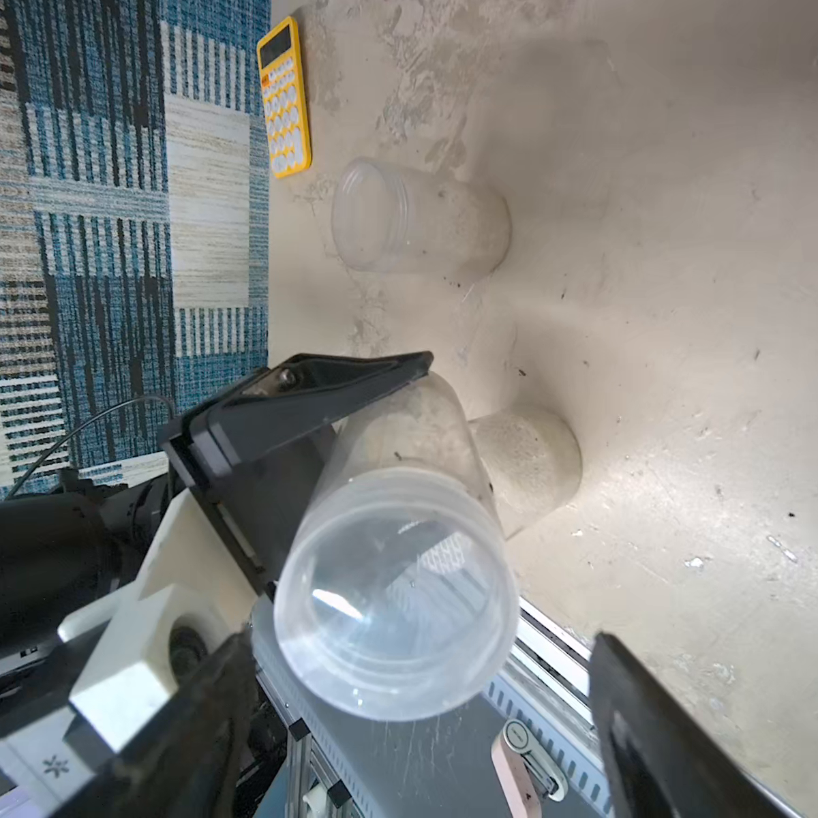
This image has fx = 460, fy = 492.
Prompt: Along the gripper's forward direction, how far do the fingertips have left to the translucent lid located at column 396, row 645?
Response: 0.8cm

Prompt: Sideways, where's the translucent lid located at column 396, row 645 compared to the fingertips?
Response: 0.7cm to the left

